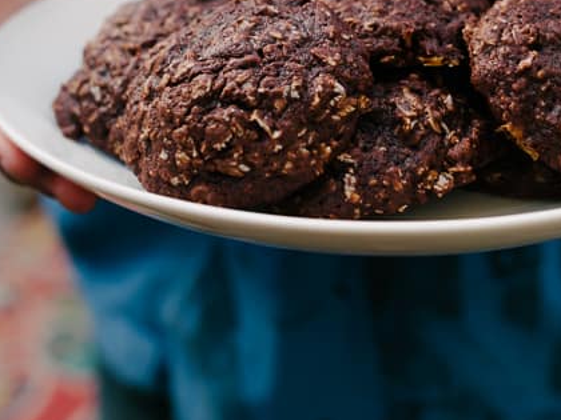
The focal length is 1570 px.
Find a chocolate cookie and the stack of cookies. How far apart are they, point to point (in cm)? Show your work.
Chocolate cookie: at (247, 100), depth ≈ 46.1 cm
Stack of cookies: at (390, 71), depth ≈ 49.9 cm
Gap across the image ≈ 4.3 cm
Depth gap = 49.9 - 46.1 = 3.8 cm
Total distance = sqrt(gap across the image^2 + depth gap^2) = sqrt(4.3^2 + 3.8^2) = 5.7 cm
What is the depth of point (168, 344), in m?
0.61
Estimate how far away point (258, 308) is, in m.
0.58
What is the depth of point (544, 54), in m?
0.47
